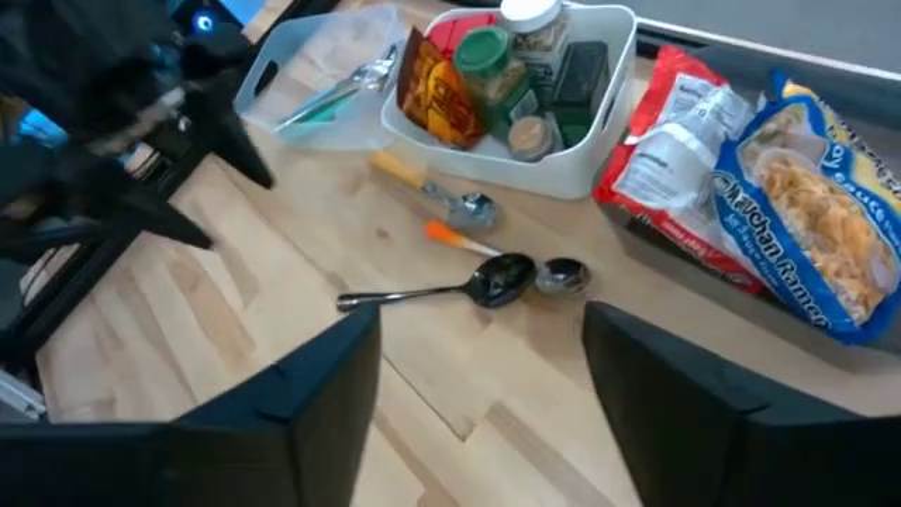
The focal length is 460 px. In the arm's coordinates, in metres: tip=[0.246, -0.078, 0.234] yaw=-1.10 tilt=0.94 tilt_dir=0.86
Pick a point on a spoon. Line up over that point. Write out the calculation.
Spoon: pixel (501, 279)
Going straight down, the gripper lands at: (636, 430)
Error right in the image ~ -0.077 m
Error up in the image ~ 0.112 m
Image right, in the arm's axes = (cos(yaw), sin(yaw)) = (cos(-1.10), sin(-1.10)) = (0.454, -0.891)
Image up, in the arm's axes = (-sin(yaw), cos(yaw)) = (0.891, 0.454)
Move = error right * image right + error up * image up = -0.077 * (0.454, -0.891) + 0.112 * (0.891, 0.454) = (0.065, 0.119) m
New position = tip + move = (0.246, -0.078) + (0.065, 0.119) = (0.311, 0.041) m
Length of the move = sqrt(0.065**2 + 0.119**2) = 0.136 m
Lined up before moving (within 0.02 m)? 0.136 >= 0.02, so no
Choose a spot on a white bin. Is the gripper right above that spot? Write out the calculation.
White bin: pixel (558, 176)
Going straight down, the gripper lands at: (636, 430)
Error right in the image ~ -0.019 m
Error up in the image ~ 0.178 m
Image right, in the arm's axes = (cos(yaw), sin(yaw)) = (cos(-1.10), sin(-1.10)) = (0.454, -0.891)
Image up, in the arm's axes = (-sin(yaw), cos(yaw)) = (0.891, 0.454)
Move = error right * image right + error up * image up = -0.019 * (0.454, -0.891) + 0.178 * (0.891, 0.454) = (0.150, 0.098) m
New position = tip + move = (0.246, -0.078) + (0.150, 0.098) = (0.396, 0.020) m
Length of the move = sqrt(0.150**2 + 0.098**2) = 0.179 m
Lined up (within 0.02 m)? 0.179 >= 0.02, so no
